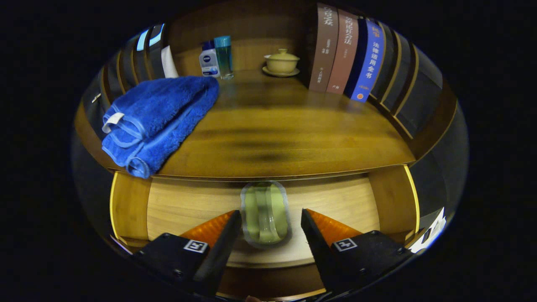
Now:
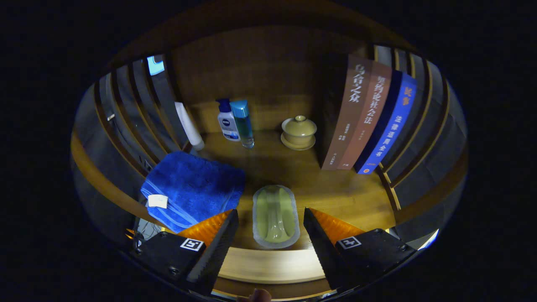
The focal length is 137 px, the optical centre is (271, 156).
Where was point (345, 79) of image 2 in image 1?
[317, 12]
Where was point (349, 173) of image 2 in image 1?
[341, 99]
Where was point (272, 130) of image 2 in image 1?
[254, 69]
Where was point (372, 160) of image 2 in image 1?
[363, 82]
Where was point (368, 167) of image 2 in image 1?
[361, 91]
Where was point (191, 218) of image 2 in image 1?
[138, 122]
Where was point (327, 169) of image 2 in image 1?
[316, 90]
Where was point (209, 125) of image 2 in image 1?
[189, 71]
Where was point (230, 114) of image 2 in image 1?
[212, 50]
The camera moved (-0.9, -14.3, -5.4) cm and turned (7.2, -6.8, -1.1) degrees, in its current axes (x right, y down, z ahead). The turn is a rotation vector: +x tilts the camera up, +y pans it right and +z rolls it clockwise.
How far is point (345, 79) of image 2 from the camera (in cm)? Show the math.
Same point in image 1: (317, 12)
Lens distortion: too large to triangulate
Estimated depth: about 13.3 cm
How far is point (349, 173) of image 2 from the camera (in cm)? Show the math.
Same point in image 1: (341, 99)
Lens distortion: too large to triangulate
Estimated depth: about 27.4 cm
